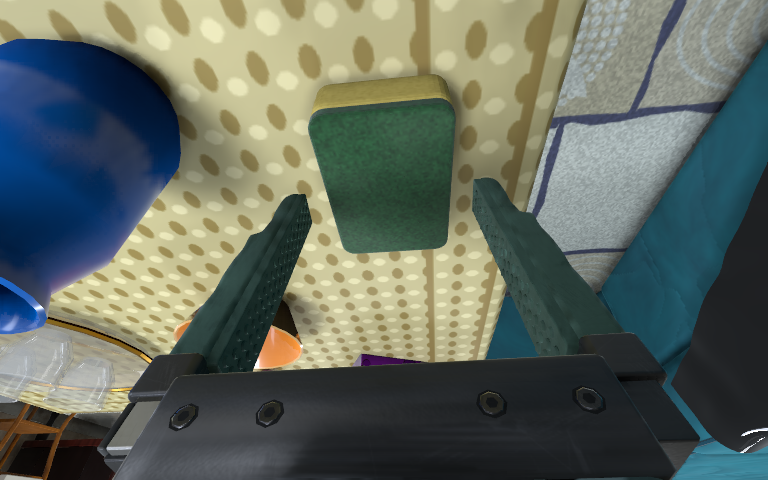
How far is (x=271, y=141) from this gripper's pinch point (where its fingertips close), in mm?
77

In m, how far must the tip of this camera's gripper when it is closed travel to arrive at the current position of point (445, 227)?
0.044

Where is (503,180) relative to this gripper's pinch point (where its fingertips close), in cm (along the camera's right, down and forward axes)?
(7.1, -1.8, 4.0)

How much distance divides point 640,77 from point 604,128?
0.098 meters

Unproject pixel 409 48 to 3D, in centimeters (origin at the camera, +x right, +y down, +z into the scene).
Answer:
(1.1, -8.6, 15.1)

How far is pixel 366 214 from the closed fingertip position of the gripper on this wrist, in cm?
2.3

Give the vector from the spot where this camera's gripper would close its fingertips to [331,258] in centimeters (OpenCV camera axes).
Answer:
(-4.5, 3.4, 10.0)

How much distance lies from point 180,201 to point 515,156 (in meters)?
0.213

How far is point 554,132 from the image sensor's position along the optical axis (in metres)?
0.657

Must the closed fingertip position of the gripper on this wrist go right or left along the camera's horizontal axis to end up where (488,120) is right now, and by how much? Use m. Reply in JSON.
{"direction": "right", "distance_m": 0.052}

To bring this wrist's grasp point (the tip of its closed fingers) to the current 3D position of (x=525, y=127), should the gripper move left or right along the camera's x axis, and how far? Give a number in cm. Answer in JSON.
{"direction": "right", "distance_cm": 7.3}

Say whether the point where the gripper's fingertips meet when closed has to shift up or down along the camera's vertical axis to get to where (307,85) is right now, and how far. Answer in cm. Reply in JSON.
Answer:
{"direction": "up", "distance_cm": 5.6}

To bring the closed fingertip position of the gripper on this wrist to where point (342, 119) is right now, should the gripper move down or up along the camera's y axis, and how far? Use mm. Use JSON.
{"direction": "up", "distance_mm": 32}

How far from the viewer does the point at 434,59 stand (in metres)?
0.154

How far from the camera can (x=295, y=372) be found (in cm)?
6.3

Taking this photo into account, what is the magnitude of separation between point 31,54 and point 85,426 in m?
3.340

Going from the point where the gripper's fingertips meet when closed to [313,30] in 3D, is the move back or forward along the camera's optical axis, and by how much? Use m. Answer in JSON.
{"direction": "back", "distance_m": 0.022}

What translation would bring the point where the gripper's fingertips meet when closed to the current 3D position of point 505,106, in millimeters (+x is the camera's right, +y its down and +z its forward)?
(59, -49, 4)

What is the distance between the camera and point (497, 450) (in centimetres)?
4.8

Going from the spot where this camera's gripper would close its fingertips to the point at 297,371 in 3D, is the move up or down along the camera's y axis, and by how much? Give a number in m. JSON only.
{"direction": "down", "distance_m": 0.044}
